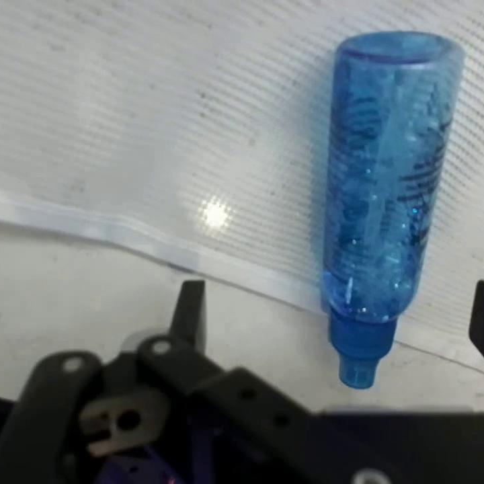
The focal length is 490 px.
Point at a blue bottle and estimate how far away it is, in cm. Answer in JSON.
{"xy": [389, 182], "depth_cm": 13.0}
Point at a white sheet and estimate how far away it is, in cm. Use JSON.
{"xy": [93, 127], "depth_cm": 13.8}
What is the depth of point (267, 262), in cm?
17.4
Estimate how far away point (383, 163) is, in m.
0.127
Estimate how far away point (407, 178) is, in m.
0.129
